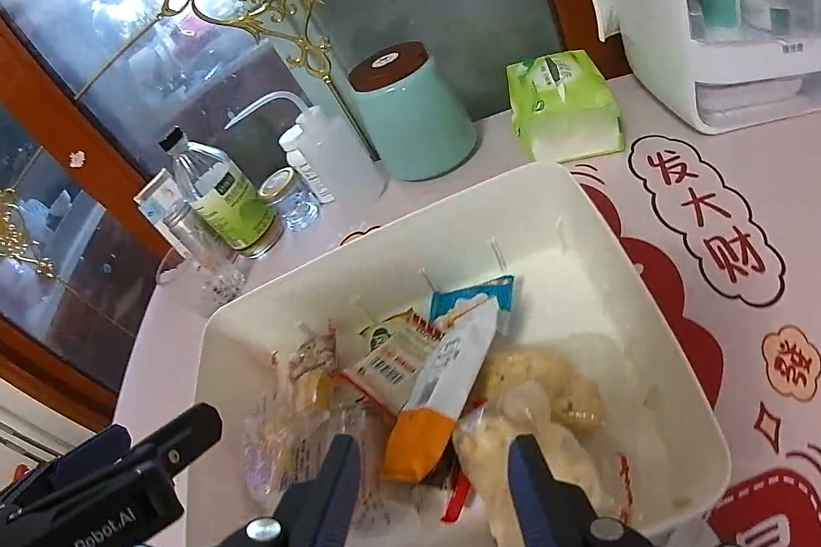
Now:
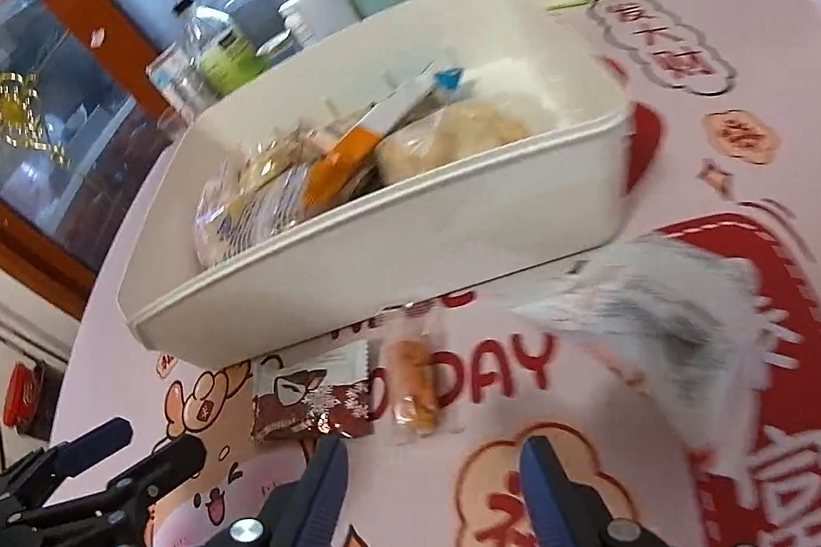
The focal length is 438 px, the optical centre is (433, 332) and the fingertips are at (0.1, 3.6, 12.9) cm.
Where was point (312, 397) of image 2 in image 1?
out of view
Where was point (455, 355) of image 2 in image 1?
out of view
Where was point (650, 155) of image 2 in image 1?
[712, 402]
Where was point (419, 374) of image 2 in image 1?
out of view
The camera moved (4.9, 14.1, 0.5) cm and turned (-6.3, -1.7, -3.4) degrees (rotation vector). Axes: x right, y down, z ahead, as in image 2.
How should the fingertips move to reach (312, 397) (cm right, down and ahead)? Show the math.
Match in image 1: out of view, so can't triangulate
Depth by eye: about 22.8 cm
Right of the camera: about -6.5 cm
Down from the camera: about 3.5 cm
Offset = (right, down, depth) - fingertips = (-6.5, 3.5, 22.8) - (0.1, 3.6, 12.9) = (-6.6, -0.1, 9.9) cm
Is that point where the fingertips would close? no
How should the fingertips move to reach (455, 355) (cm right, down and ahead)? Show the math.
Match in image 1: out of view, so can't triangulate
Depth by eye: about 22.5 cm
Right of the camera = (x - centre x) * depth / focal length = (455 - 433) * 22.5 / 438 = 1.1 cm
Down from the camera = (y - centre y) * depth / focal length = (355 - 332) * 22.5 / 438 = 1.2 cm
Offset = (right, down, depth) - fingertips = (1.1, 1.2, 22.5) - (0.1, 3.6, 12.9) = (1.0, -2.4, 9.6) cm
Is that point where the fingertips would close? no
